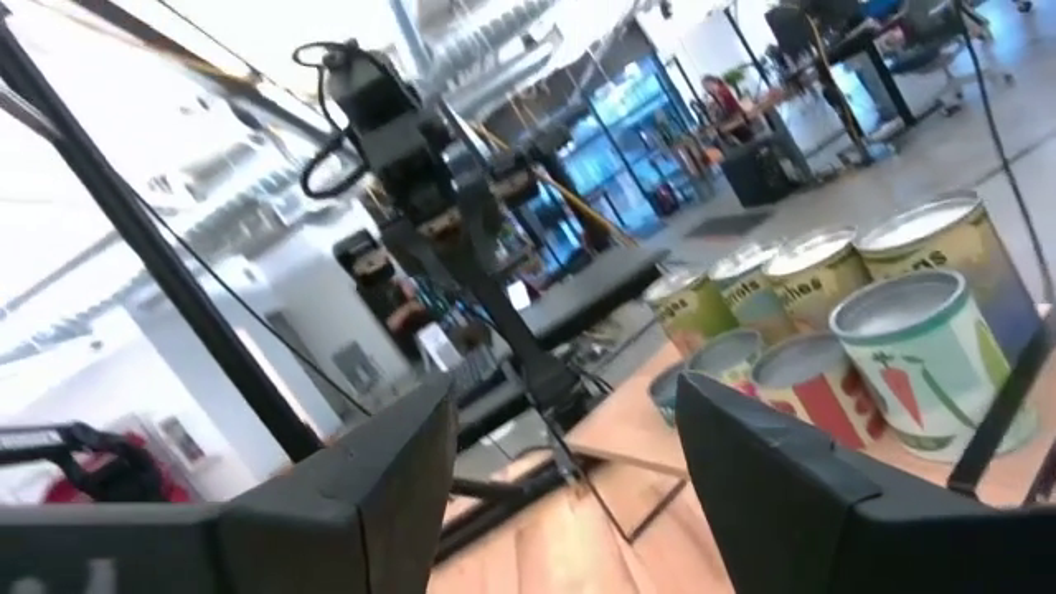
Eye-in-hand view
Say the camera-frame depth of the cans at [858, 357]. 29.2 cm
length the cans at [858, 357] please 9.0 cm
